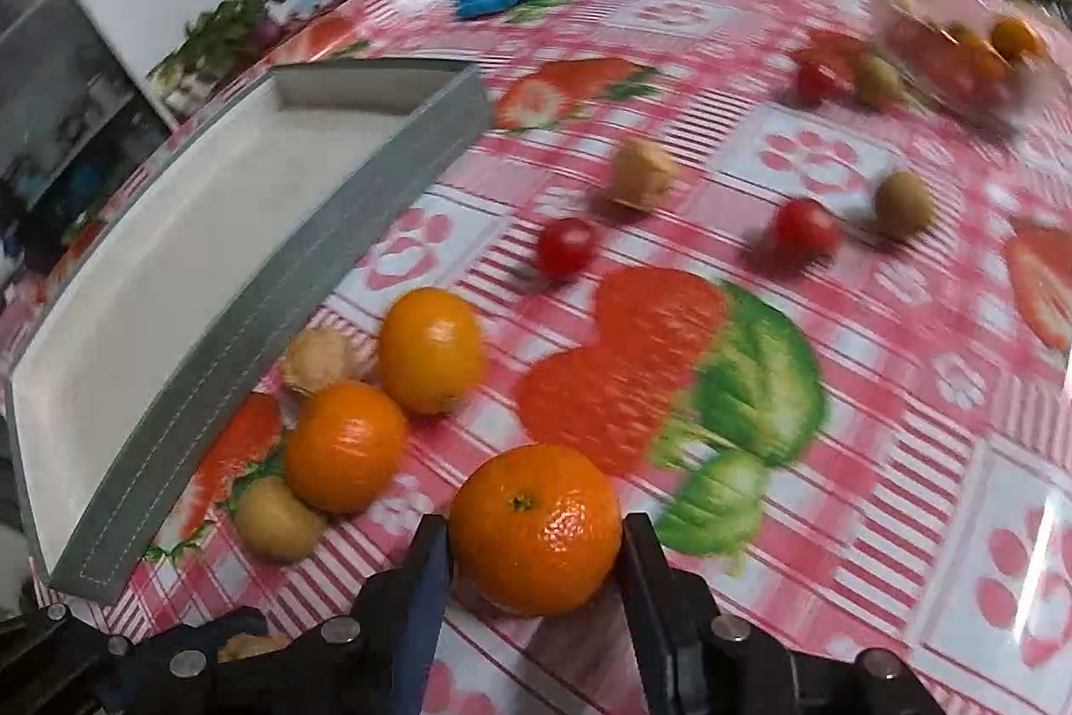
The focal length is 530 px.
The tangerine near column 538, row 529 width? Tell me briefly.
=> My estimate is 3.7 cm.
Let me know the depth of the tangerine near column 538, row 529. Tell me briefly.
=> Looks like 10.2 cm.
